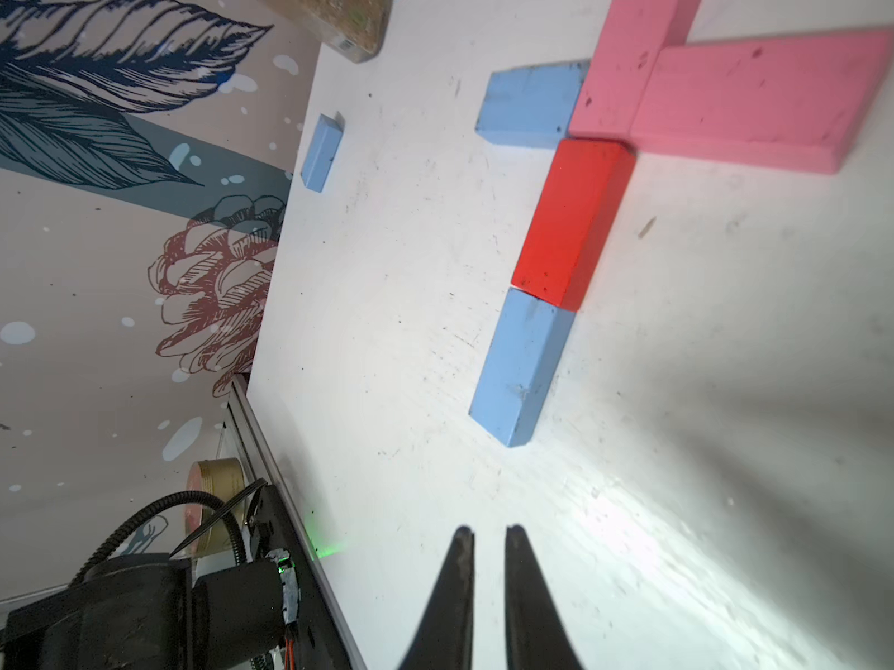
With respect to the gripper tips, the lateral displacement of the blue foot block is 0.013 meters right.
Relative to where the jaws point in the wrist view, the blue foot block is 0.003 meters up.
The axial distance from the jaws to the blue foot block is 0.075 meters.
